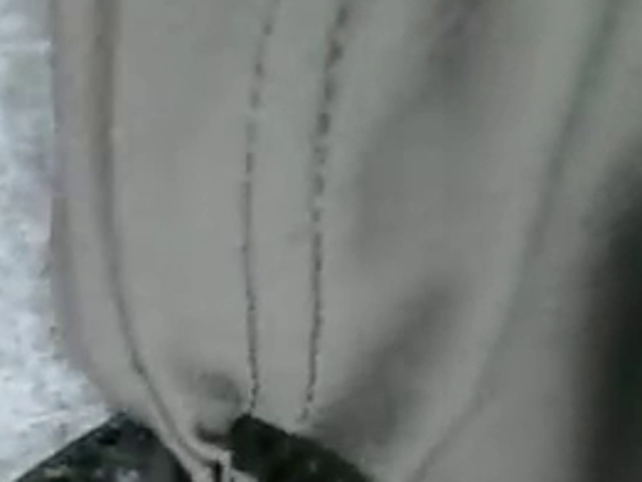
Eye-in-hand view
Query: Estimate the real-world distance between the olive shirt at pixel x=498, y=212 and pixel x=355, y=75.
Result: 0.8 inches
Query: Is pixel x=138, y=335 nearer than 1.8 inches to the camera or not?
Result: nope
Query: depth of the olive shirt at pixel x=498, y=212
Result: 4.3 inches
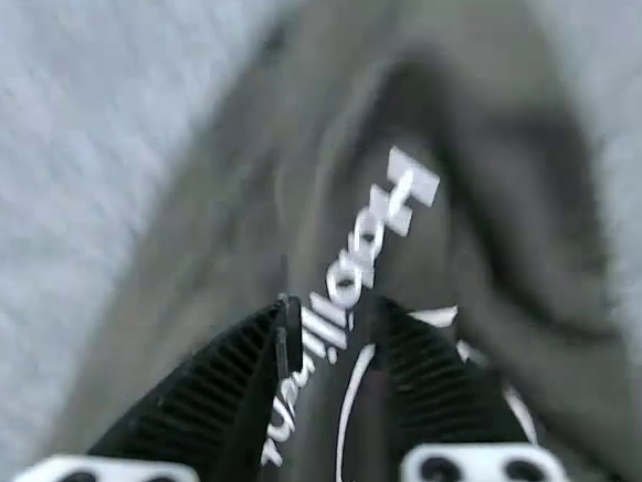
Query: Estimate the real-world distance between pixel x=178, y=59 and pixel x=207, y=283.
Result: 2.7 inches
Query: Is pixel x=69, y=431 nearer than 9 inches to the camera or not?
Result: yep
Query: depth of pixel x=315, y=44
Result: 5.8 inches
